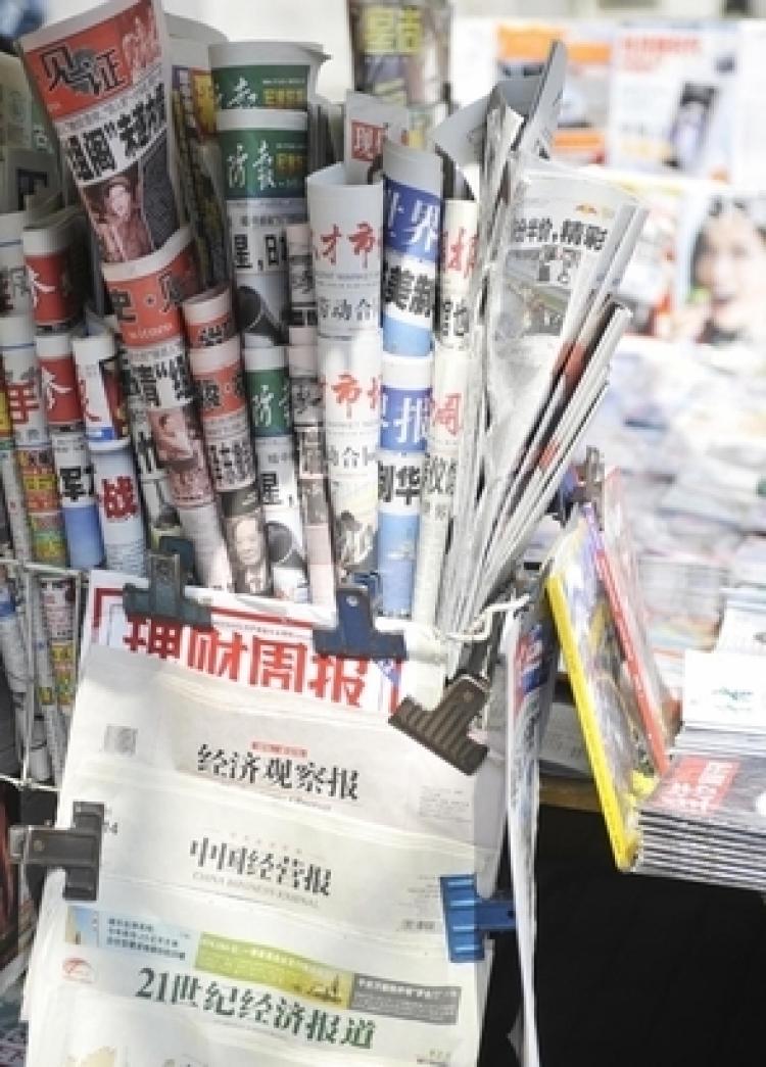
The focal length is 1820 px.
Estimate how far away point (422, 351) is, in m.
1.30
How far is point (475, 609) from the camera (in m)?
1.32
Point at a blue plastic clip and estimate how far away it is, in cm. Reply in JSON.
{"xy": [358, 626], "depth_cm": 132.8}
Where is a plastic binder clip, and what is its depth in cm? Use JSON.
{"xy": [448, 722], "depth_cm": 132.5}
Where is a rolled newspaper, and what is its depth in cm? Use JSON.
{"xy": [447, 401], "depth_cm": 131.7}
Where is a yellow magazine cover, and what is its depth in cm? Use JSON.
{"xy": [601, 689], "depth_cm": 147.3}
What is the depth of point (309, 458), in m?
1.34
